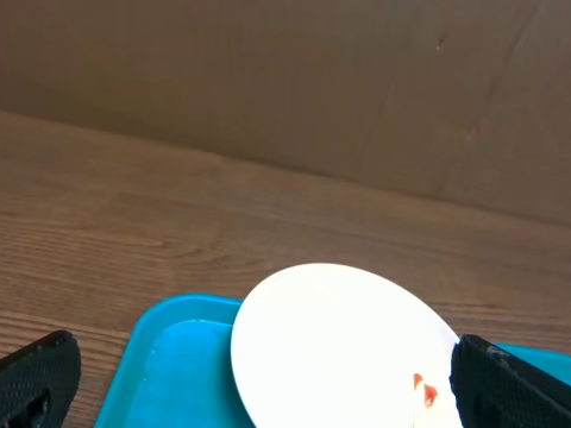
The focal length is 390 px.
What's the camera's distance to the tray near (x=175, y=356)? 27.2 cm
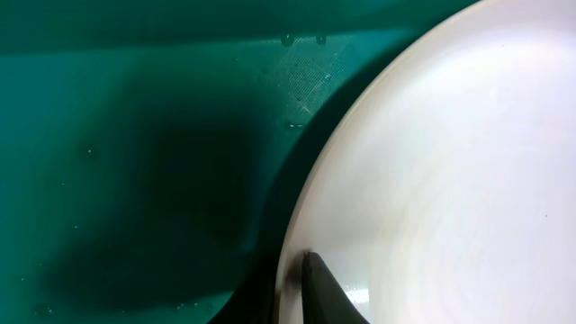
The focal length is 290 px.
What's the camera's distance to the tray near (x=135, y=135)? 8.6 cm
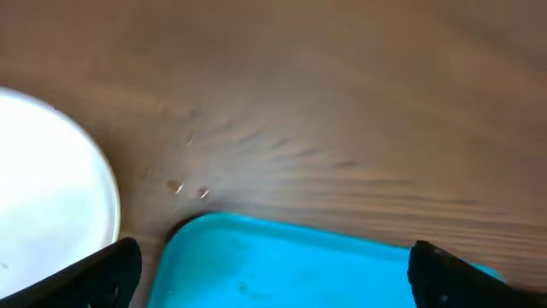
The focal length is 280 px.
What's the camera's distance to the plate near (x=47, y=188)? 22.0 cm
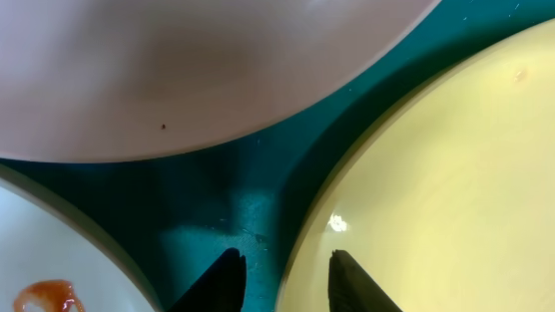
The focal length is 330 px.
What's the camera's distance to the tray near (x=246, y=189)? 10.2 cm
